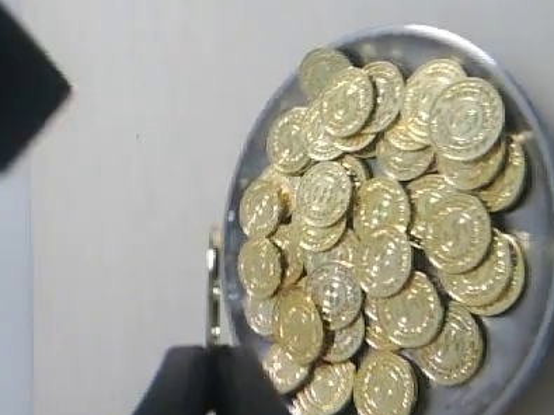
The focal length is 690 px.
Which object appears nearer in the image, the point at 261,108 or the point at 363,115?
the point at 363,115

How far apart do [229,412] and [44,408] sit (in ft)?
1.874

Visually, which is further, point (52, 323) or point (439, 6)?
point (52, 323)

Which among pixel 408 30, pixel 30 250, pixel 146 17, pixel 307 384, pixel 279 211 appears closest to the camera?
pixel 408 30

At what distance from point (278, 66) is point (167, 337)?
0.197 meters

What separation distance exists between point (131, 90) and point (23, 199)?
0.215m

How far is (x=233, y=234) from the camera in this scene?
403mm

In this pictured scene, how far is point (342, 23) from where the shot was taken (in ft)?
1.218

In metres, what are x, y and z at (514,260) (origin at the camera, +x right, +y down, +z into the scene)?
(0.091, 0.020, 0.279)

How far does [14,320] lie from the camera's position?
64.0cm

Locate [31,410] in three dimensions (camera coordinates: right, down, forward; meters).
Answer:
(-0.228, 0.189, 0.625)

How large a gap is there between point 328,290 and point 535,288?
0.103 meters

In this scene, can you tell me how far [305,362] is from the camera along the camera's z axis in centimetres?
34.6

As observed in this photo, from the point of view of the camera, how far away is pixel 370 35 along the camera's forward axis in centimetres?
33.8

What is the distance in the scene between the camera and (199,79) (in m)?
0.473

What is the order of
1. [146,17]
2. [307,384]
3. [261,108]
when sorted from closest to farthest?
[307,384]
[261,108]
[146,17]

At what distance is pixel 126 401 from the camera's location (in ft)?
1.635

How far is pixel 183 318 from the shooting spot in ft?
1.501

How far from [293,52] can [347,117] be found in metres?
0.074

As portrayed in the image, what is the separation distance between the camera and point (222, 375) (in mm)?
102

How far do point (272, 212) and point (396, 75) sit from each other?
0.100 m

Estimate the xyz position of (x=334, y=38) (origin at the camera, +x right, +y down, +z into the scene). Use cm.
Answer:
(3.0, -9.0, 37.6)

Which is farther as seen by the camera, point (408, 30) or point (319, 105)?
point (319, 105)
